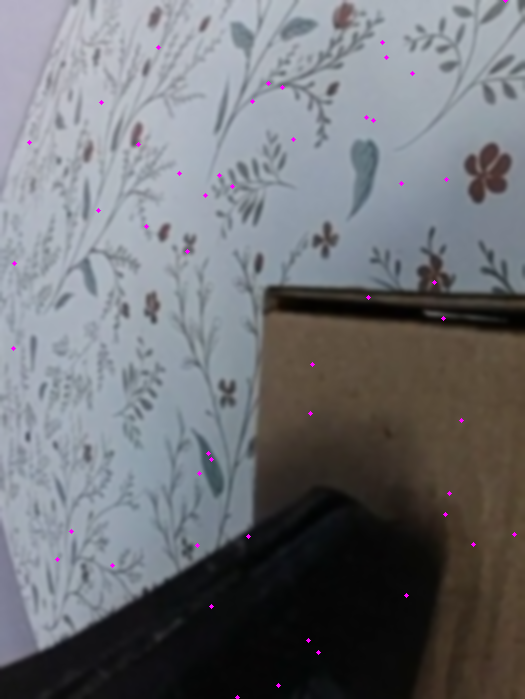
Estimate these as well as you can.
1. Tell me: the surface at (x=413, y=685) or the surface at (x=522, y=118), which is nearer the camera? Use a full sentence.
When the surface at (x=413, y=685) and the surface at (x=522, y=118) are compared by distance to the camera, the closer is the surface at (x=413, y=685).
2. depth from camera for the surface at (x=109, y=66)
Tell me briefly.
The surface at (x=109, y=66) is at a depth of 37.9 centimeters.
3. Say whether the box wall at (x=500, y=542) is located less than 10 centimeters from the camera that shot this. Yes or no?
Yes
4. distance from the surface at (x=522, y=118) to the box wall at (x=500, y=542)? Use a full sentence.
Measured in 3D, the distance from the surface at (x=522, y=118) to the box wall at (x=500, y=542) is 14.1 centimeters.
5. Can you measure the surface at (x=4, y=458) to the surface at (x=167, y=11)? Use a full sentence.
Measured point to point, the surface at (x=4, y=458) and the surface at (x=167, y=11) are 44.0 centimeters apart.
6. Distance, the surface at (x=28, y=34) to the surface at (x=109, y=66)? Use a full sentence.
The surface at (x=28, y=34) and the surface at (x=109, y=66) are 16.7 centimeters apart.
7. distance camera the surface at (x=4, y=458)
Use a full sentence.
By my estimate, the surface at (x=4, y=458) is 57.0 centimeters from the camera.
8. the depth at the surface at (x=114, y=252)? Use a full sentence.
The camera sees the surface at (x=114, y=252) at a depth of 35.7 centimeters.
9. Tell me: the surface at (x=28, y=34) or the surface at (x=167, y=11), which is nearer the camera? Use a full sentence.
Weighing the surface at (x=28, y=34) against the surface at (x=167, y=11) for camera distance, the nearer is the surface at (x=167, y=11).
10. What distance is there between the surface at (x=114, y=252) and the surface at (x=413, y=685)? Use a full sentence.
The surface at (x=413, y=685) lies at a distance from the surface at (x=114, y=252) of about 33.1 centimeters.
